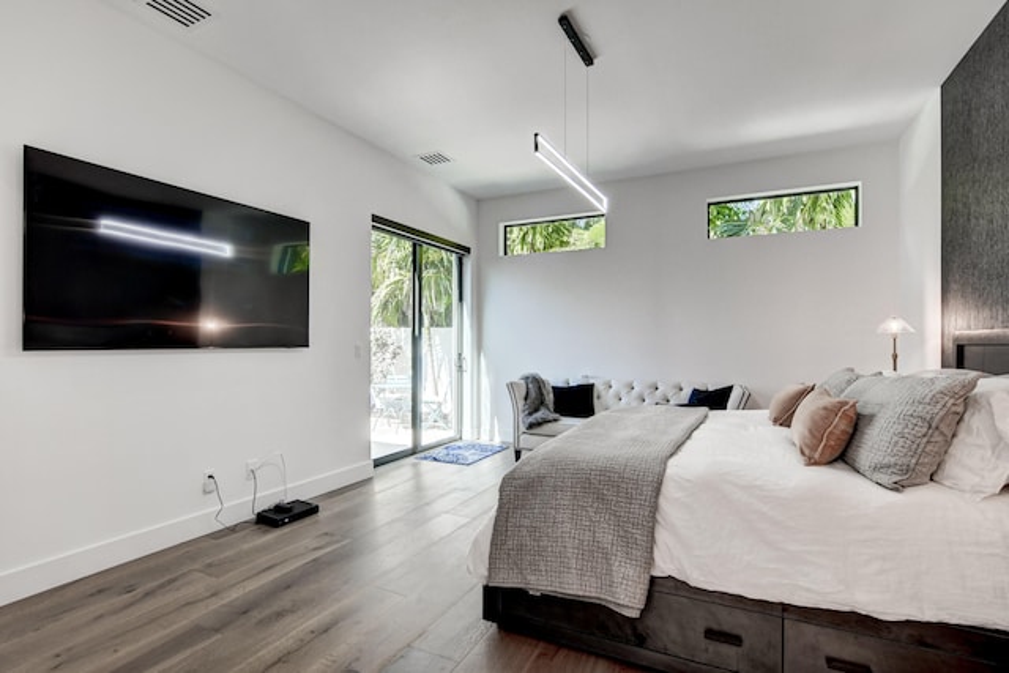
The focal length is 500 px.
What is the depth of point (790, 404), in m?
2.902
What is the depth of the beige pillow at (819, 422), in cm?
196.9
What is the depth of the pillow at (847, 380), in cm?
281.3
